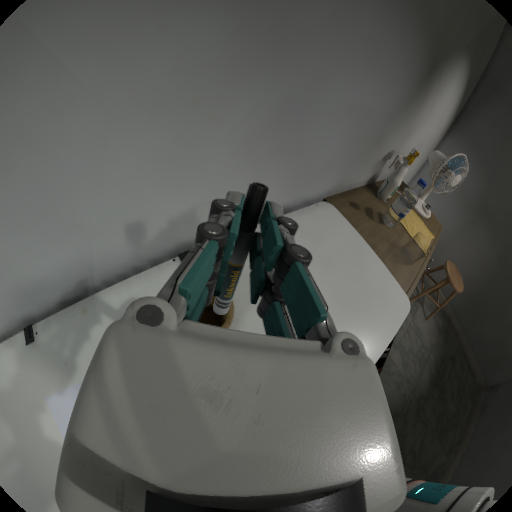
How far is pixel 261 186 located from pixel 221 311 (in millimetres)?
133

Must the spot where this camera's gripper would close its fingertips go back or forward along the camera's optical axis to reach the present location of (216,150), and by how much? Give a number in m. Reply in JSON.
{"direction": "forward", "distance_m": 0.114}

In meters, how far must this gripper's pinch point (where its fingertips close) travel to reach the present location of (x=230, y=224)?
0.036

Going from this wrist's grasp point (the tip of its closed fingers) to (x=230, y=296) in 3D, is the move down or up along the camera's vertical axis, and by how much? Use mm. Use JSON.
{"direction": "down", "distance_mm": 54}

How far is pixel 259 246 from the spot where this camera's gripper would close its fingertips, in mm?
12

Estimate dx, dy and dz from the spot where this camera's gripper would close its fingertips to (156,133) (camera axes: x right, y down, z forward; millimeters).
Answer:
(-106, -125, 41)

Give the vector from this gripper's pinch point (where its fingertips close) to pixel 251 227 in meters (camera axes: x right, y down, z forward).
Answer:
(0.003, -0.007, 0.007)

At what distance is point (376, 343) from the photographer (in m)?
0.385

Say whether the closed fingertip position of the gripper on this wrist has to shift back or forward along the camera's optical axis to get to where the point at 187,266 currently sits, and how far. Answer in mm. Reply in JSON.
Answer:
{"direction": "back", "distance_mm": 78}

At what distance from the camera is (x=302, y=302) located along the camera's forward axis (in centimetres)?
8.3

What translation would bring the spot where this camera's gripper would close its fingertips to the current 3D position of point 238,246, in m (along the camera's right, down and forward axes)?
(-0.007, 0.007, 0.015)

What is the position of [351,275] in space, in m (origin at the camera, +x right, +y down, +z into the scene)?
(0.234, 0.048, 0.470)

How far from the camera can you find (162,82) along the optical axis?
141 mm

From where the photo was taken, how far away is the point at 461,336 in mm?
1304

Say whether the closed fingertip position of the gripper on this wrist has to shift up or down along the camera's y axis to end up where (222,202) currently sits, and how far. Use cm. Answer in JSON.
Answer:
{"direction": "up", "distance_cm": 1.8}

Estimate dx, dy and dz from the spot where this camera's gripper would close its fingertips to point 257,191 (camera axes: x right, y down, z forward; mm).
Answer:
(8, -30, -9)

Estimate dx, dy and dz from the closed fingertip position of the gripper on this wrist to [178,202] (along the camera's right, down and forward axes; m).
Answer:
(-0.114, -0.069, 0.154)

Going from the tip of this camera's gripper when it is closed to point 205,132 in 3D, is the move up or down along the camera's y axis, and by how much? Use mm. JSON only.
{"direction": "up", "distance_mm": 143}
